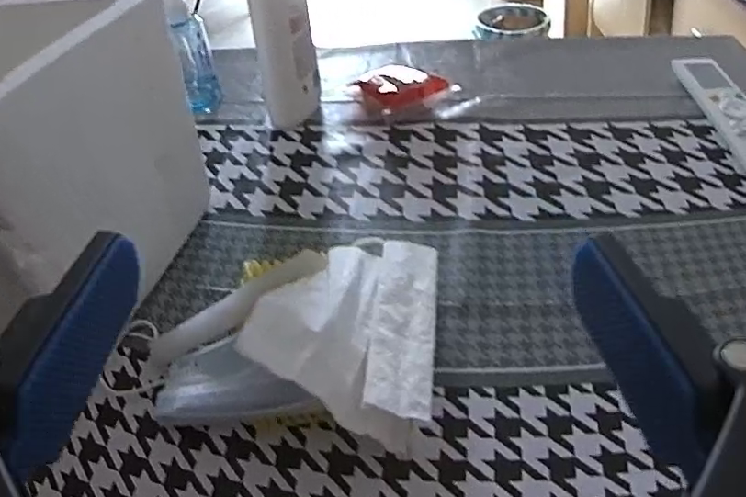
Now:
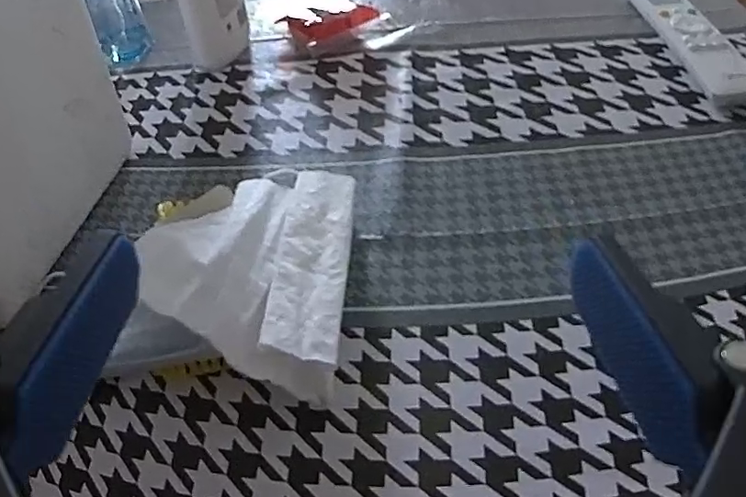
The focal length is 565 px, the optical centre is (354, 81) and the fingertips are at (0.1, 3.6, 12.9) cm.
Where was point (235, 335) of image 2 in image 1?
[343, 395]
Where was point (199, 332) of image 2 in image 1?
[314, 393]
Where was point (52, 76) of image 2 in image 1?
[143, 134]
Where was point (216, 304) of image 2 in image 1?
[327, 368]
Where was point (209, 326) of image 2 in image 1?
[323, 388]
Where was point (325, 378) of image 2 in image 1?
[412, 432]
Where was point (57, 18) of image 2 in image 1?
[154, 79]
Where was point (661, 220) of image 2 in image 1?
[706, 297]
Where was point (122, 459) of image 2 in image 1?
out of view
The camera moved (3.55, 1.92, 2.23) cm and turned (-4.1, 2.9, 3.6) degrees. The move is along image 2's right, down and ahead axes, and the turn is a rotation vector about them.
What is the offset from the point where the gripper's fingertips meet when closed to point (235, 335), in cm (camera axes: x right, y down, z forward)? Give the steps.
In image 1: (343, 395)
Lens distortion: too large to triangulate
Depth: about 18.6 cm
Right of the camera: about -4.3 cm
Down from the camera: about 9.1 cm
From the fingertips = (right, down, depth) - fingertips = (-4.3, 9.1, 18.6) - (0.1, 3.6, 12.9) = (-4.4, 5.5, 5.7) cm
Between the fingers? no
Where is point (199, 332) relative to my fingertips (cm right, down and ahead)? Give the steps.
In image 1: (314, 393)
Lens distortion: too large to triangulate
Depth: about 17.5 cm
Right of the camera: about -5.3 cm
Down from the camera: about 8.6 cm
From the fingertips = (right, down, depth) - fingertips = (-5.3, 8.6, 17.5) - (0.1, 3.6, 12.9) = (-5.4, 5.0, 4.6) cm
Between the fingers? no
